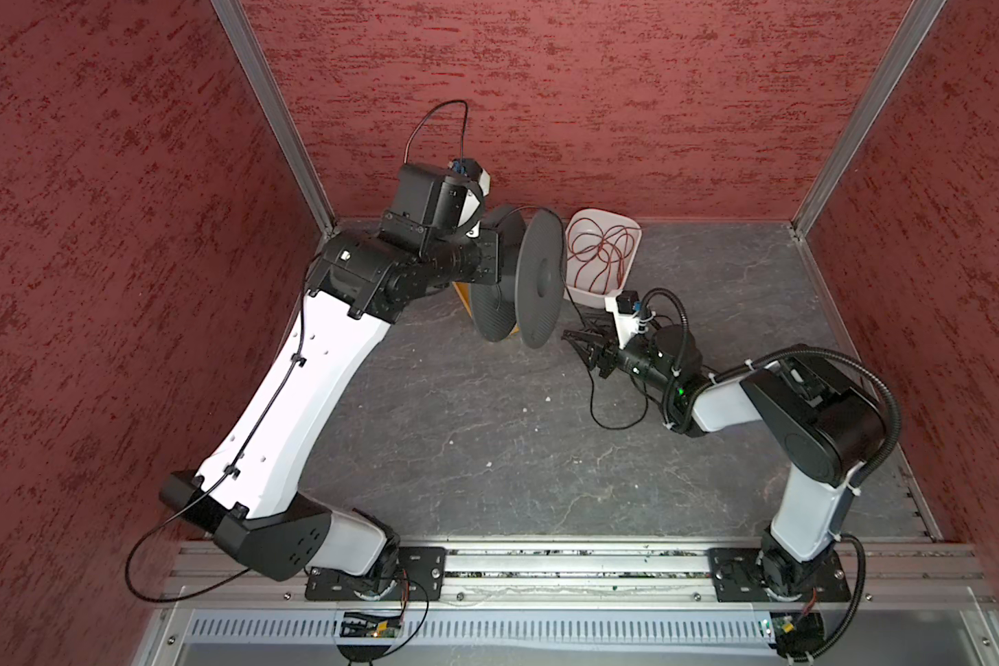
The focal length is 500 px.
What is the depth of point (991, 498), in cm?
74.8
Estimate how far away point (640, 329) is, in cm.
80.5
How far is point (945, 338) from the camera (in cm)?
82.9
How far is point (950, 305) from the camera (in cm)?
81.9
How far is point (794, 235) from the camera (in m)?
1.249
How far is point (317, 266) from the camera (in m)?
0.437
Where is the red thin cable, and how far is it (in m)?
(610, 244), 1.178 m
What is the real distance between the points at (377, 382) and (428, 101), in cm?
57.0
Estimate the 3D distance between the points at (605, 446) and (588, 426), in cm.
4.8
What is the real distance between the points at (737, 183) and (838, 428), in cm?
78.2
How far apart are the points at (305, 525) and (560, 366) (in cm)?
60.7
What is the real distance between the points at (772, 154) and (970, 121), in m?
0.367
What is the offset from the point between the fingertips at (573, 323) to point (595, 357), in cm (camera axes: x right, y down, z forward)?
3.2, 4.9, -6.8
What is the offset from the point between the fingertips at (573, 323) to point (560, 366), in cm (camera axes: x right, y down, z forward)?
-2.0, 9.8, 10.6
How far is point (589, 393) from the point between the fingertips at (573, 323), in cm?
16.2
